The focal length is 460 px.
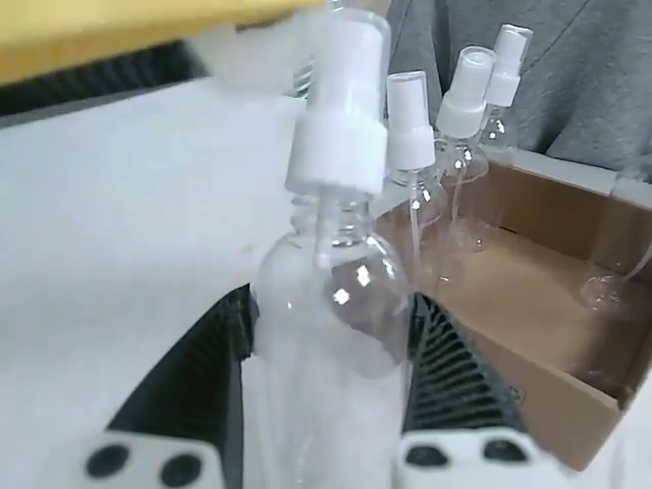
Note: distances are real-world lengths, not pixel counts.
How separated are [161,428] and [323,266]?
53mm

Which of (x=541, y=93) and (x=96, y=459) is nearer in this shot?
(x=96, y=459)

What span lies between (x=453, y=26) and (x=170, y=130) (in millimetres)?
354

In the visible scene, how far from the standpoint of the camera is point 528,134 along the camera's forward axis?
439mm

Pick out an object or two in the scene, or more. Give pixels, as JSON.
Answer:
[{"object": "clear bottle", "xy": [326, 347]}]

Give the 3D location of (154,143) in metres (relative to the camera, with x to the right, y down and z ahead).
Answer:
(-0.213, -0.121, 0.547)

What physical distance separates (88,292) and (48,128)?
1.194 ft

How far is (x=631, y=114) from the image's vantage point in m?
0.369

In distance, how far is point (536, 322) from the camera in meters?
0.292

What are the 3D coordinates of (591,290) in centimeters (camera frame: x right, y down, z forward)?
(16.6, 3.0, 29.7)

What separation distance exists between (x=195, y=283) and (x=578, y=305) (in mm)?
265

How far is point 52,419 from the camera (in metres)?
0.250

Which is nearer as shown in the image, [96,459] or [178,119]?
[96,459]

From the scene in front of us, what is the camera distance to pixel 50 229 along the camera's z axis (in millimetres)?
402

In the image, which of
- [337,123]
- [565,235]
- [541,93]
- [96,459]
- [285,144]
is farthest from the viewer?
[285,144]

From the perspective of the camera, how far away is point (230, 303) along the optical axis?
0.415ft

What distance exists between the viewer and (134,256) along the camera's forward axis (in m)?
0.368

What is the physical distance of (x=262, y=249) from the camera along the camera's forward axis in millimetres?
372
